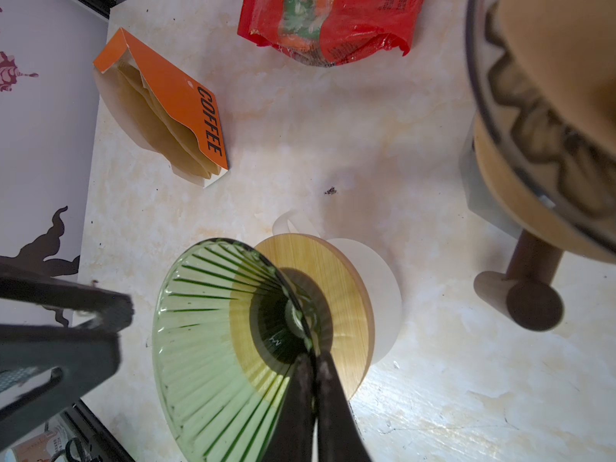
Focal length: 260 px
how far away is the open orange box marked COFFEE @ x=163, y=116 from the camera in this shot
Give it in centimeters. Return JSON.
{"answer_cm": 27.0}

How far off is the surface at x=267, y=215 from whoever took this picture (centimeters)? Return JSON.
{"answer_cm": 29.2}

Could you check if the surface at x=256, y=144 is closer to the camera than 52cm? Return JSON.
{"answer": true}

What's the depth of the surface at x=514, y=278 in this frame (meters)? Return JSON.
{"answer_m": 0.117}

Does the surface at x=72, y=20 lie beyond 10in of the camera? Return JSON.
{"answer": true}

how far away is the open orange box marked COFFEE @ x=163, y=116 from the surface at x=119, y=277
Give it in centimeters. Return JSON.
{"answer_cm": 31.0}

